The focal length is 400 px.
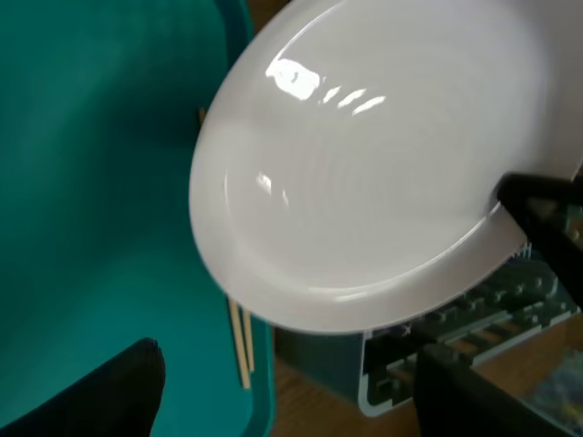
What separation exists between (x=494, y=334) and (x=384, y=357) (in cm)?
16.0

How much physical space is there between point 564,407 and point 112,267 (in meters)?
0.884

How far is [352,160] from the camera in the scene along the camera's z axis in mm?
181

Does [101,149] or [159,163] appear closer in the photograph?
[101,149]

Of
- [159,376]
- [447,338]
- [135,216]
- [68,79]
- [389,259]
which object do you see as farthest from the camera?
[447,338]

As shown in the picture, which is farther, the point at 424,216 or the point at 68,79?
the point at 68,79

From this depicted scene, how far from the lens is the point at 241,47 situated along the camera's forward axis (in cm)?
29.5

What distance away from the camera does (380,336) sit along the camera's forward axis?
1.199 ft

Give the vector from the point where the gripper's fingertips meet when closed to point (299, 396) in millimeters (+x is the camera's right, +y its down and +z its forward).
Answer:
(9, 144, 299)

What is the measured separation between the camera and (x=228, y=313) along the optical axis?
33.1 centimetres

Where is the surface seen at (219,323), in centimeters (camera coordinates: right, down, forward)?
(-6.0, 8.7, 32.6)

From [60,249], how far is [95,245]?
0.068 ft

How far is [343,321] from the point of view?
8.26 inches

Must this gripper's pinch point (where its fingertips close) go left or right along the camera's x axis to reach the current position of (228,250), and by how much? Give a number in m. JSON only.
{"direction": "left", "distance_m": 0.026}

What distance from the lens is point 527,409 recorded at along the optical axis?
0.208ft

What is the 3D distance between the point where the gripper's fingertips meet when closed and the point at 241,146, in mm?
86

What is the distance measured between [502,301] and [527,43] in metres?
0.374

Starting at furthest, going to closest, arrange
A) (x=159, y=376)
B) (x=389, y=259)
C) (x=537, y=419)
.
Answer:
(x=389, y=259)
(x=159, y=376)
(x=537, y=419)

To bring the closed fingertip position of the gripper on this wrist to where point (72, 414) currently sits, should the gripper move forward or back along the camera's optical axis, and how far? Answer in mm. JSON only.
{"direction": "back", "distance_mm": 36}

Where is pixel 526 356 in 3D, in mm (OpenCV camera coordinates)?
(428, 251, 714)

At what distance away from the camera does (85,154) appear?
25.1 cm

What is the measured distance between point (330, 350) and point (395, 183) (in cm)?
17.4

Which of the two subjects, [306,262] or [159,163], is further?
[159,163]

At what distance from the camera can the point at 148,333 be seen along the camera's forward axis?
0.292 m

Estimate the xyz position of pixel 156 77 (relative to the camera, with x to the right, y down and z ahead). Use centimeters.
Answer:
(-9.3, -9.7, 27.1)

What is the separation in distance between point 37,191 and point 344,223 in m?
0.187

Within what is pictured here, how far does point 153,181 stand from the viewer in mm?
279
